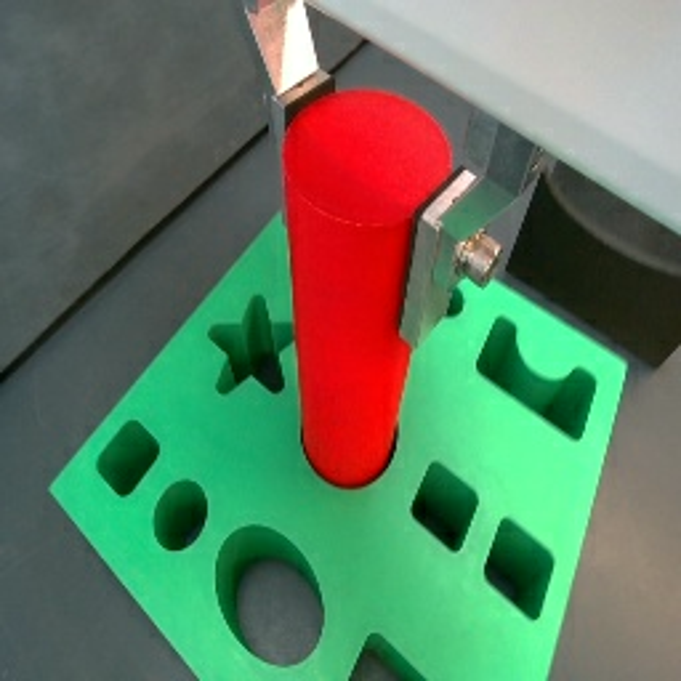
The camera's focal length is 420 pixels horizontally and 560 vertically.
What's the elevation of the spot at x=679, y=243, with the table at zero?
0.017 meters.
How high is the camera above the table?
0.250 meters.
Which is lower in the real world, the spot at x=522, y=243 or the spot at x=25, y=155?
The spot at x=522, y=243.
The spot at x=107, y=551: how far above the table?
0.049 meters.
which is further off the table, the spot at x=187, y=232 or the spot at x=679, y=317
The spot at x=679, y=317.
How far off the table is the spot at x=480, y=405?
0.049 meters.
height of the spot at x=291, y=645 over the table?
0.000 meters.
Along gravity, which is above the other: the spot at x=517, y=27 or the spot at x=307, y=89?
The spot at x=517, y=27.
